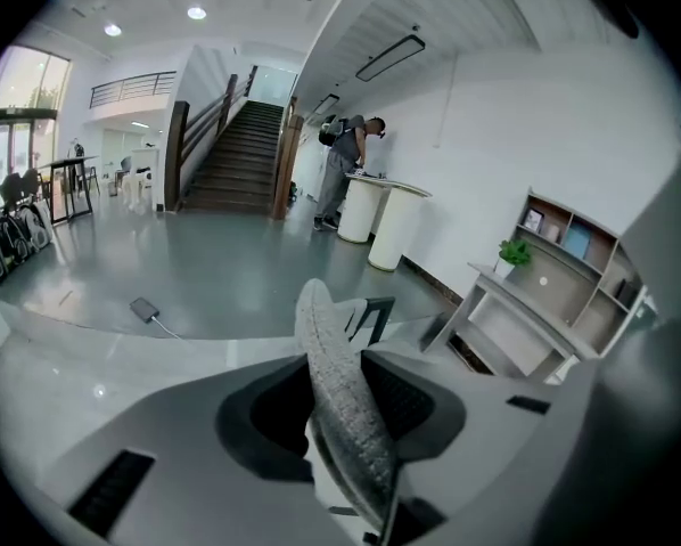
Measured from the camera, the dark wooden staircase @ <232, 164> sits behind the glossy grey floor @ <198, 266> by 1.36 m.
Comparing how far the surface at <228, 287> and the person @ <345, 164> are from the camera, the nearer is the surface at <228, 287>.
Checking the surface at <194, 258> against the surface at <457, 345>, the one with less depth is the surface at <194, 258>.
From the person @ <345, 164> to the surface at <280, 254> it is 1.38 m.
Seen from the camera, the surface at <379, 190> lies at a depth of 1.76 m.
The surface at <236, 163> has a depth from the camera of 2.24 m.
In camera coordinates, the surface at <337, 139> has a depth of 1.74 m.
